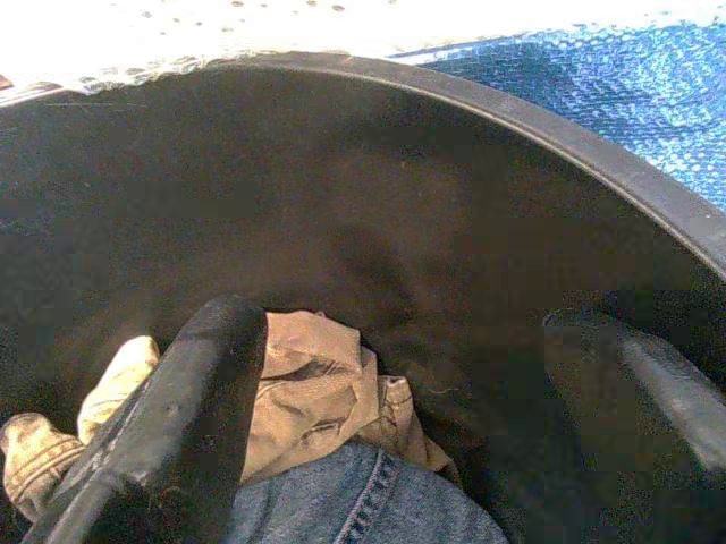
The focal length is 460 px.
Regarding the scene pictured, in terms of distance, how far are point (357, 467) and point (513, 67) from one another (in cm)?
17.9

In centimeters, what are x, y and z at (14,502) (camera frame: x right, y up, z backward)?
(-15.4, -10.1, -20.0)

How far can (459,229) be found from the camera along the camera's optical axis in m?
0.144

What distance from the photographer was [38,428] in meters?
0.219

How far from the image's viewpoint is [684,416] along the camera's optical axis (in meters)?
0.062

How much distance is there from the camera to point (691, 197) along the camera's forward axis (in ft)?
0.279

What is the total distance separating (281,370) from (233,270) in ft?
0.178

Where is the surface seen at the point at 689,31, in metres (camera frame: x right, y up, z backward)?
(0.092, 0.069, -0.133)

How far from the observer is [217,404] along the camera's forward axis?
0.067 m

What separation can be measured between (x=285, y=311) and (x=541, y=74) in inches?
6.39

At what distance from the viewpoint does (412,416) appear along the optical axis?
0.801ft

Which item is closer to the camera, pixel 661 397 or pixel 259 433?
pixel 661 397

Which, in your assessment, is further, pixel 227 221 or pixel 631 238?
pixel 227 221

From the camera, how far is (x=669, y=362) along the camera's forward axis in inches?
2.84

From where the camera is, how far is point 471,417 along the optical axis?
0.214 metres

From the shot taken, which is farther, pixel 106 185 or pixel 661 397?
pixel 106 185

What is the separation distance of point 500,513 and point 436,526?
0.121 ft

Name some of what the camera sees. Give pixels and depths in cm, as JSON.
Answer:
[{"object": "tan cloth", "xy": [312, 385], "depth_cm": 22.5}]
